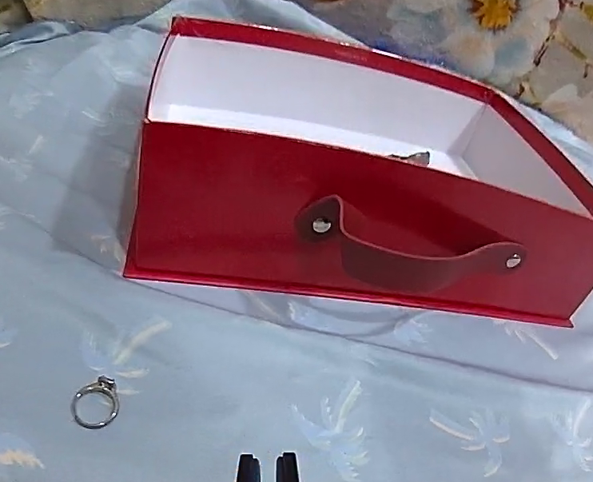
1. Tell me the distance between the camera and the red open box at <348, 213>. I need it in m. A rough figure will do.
0.25 m
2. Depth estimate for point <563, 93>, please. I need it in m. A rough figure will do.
0.63 m
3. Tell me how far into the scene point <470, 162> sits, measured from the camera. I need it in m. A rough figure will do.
0.51 m
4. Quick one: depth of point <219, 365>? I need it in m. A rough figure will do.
0.22 m
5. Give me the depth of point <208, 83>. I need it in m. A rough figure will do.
0.44 m
